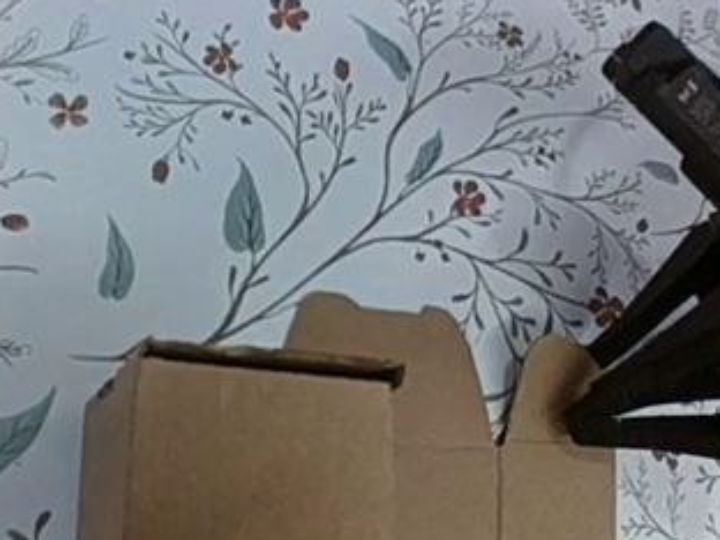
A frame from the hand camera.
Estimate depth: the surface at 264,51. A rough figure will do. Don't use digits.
Twenty-seven centimetres.

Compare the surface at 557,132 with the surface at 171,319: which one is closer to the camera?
The surface at 171,319.

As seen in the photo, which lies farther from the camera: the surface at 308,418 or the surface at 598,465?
The surface at 598,465.

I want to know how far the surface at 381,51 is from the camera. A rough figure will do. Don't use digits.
Thirty centimetres.

